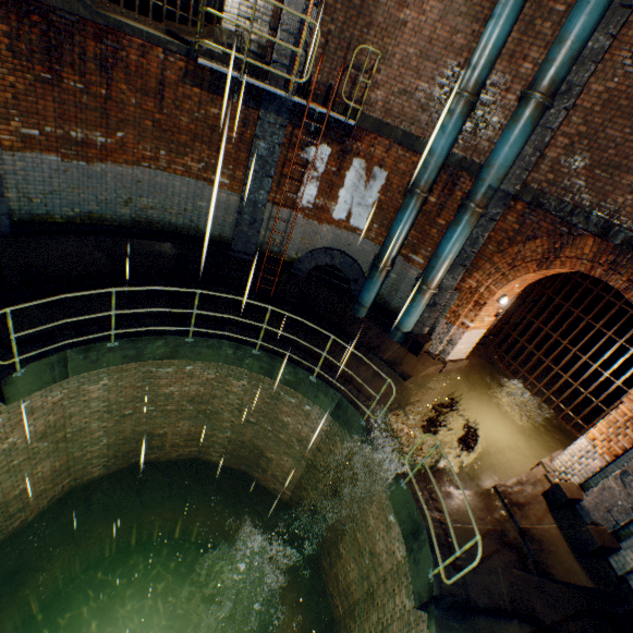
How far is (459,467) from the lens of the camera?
7.10 metres

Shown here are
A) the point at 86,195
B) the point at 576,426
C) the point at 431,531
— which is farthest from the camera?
the point at 576,426

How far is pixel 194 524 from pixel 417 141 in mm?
14465

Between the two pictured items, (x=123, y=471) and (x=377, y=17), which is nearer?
(x=377, y=17)

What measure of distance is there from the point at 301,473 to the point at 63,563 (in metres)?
7.96

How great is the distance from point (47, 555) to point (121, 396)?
18.8 ft

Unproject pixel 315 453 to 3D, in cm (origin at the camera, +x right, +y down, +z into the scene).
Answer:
(-1, 361, 908)

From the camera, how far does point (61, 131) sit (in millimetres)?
7185

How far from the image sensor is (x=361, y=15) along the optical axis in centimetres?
739

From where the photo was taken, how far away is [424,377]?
362 inches

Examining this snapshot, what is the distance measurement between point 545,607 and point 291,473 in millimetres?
6262

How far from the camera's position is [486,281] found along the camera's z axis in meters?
8.23

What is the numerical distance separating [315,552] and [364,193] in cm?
1000

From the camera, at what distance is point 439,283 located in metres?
8.91

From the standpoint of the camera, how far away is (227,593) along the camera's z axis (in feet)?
42.3

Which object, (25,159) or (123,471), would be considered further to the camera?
(123,471)

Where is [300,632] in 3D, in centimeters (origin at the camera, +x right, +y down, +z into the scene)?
(-47, 932, 1010)

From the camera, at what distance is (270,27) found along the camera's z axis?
745 cm

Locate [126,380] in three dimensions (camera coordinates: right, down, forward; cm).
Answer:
(-426, 146, 793)

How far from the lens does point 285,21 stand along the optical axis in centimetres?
727

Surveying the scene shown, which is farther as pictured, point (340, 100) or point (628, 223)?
point (340, 100)

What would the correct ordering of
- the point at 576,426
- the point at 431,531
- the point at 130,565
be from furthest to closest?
the point at 130,565 > the point at 576,426 > the point at 431,531

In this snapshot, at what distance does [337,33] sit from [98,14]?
454 cm
